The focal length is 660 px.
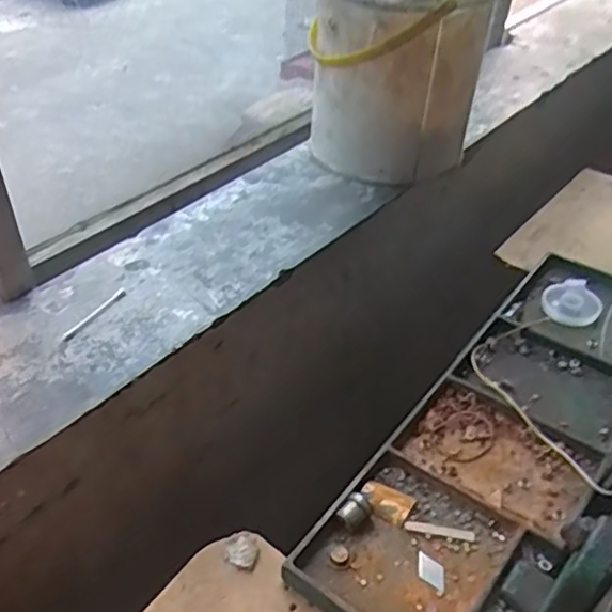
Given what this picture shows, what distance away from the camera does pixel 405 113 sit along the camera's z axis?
26.93 inches

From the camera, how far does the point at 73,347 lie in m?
0.53

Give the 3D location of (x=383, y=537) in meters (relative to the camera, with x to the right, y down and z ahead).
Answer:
(0.060, 0.180, 0.502)

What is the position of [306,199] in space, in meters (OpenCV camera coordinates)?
(-0.001, -0.114, 0.716)

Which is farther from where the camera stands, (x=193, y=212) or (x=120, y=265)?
(x=193, y=212)

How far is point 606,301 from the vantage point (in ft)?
2.36

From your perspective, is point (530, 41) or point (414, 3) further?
point (530, 41)

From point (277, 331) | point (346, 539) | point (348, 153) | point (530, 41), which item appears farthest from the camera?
point (530, 41)

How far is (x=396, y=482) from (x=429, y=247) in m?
0.41

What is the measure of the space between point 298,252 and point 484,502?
0.922 feet

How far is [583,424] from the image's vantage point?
0.59 m

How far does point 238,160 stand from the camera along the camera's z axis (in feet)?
2.65

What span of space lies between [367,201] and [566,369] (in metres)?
0.26

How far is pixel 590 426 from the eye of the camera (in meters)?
0.59

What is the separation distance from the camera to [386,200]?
28.33 inches

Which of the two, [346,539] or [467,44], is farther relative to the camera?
[467,44]

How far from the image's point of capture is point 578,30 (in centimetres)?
108.3

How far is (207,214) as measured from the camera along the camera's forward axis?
27.05 inches

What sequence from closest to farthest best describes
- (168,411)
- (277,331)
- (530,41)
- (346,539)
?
(346,539) → (168,411) → (277,331) → (530,41)

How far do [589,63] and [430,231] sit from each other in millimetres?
368

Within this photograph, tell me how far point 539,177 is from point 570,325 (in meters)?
0.43

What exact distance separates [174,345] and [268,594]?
0.21 metres

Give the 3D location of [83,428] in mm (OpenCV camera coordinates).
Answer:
(-170, 94, 484)
